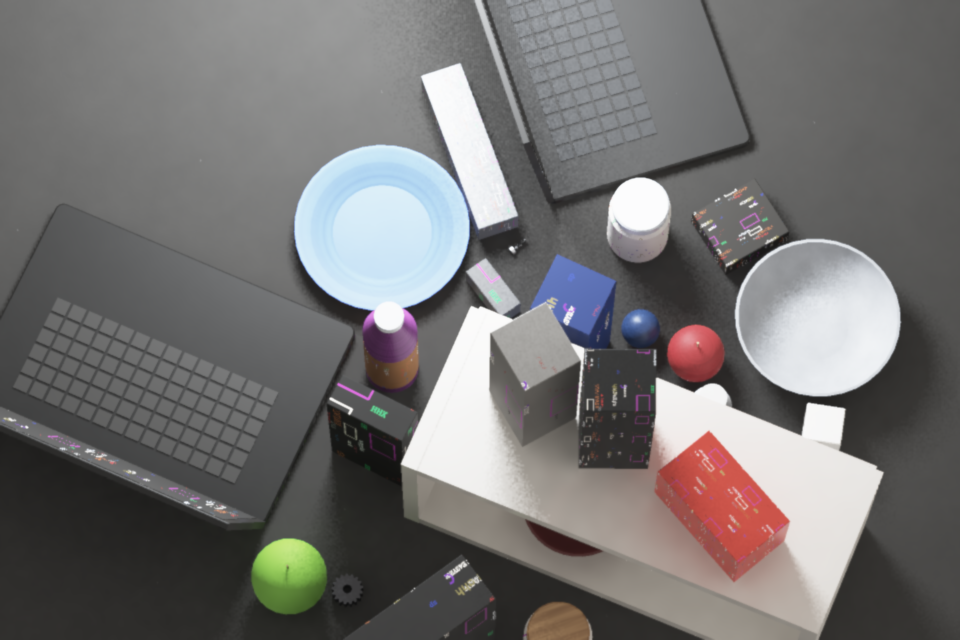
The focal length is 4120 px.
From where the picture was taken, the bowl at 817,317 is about 4.46m away.
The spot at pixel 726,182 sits 4.51m from the camera.
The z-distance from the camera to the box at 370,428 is 4.25m.
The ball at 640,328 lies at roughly 4.42m from the camera.
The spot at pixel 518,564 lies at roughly 4.38m from the camera.
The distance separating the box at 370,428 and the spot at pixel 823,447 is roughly 0.47m.
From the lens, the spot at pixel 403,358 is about 4.33m away.
